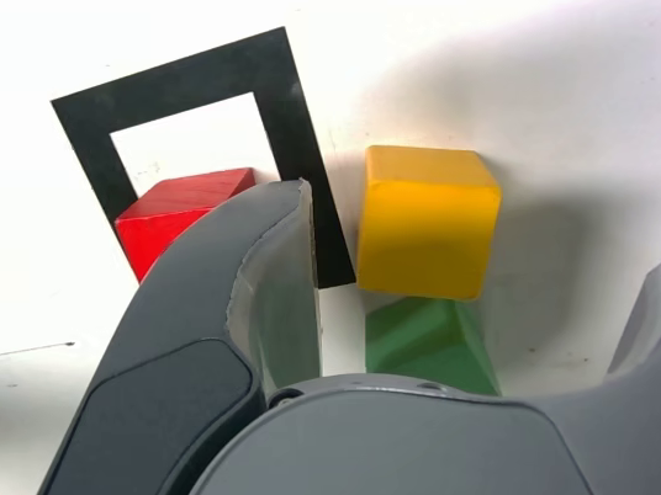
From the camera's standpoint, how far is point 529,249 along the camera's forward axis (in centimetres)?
19.7

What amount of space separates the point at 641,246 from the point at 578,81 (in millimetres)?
72

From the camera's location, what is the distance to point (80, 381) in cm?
24.9

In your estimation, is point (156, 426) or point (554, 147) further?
point (554, 147)

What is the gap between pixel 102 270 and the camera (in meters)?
0.215

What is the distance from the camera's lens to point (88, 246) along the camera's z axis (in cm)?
21.0

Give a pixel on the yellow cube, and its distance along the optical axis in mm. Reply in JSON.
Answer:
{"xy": [427, 219], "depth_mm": 146}

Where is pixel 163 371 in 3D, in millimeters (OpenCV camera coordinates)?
(-25, 18, 71)

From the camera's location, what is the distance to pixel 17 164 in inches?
7.63

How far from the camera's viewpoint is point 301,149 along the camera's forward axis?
184 millimetres

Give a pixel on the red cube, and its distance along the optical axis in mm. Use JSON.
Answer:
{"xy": [178, 214], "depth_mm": 156}

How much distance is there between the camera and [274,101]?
176 mm

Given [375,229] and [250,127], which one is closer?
[375,229]

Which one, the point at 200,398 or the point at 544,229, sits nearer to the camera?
the point at 200,398

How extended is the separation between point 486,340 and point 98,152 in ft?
0.605

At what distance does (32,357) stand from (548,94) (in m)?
0.268

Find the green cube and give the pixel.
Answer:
[433,344]

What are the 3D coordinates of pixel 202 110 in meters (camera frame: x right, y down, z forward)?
(-0.048, -0.052, 0.179)

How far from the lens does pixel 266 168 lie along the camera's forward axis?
0.188 metres

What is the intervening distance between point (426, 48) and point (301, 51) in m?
0.043
